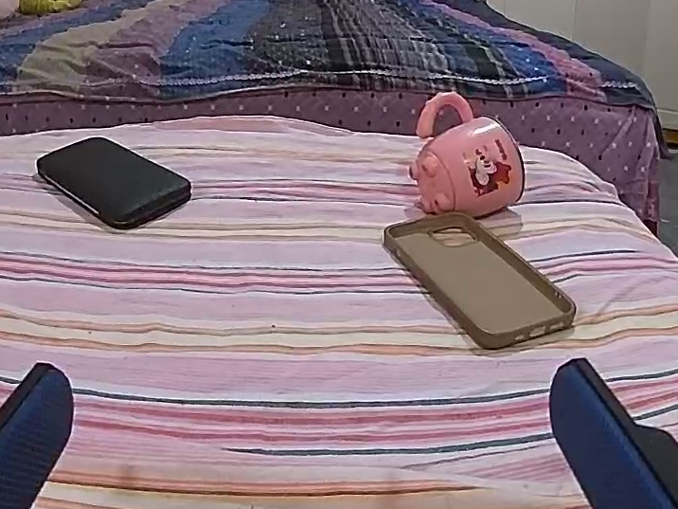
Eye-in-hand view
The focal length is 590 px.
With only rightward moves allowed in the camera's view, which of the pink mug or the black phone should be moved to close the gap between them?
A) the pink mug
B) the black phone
B
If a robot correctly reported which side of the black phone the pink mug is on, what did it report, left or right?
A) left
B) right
B
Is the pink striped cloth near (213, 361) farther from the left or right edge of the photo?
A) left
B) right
B
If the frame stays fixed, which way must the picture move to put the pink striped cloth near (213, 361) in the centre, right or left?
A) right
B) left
A
